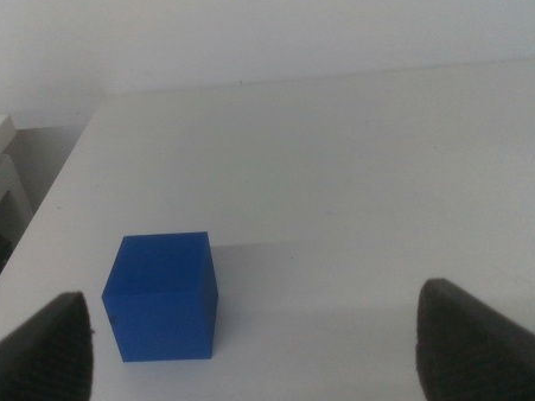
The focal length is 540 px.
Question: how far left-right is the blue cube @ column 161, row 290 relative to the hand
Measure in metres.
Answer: 0.04 metres to the left

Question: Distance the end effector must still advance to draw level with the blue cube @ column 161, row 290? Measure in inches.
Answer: Roughly 5 inches

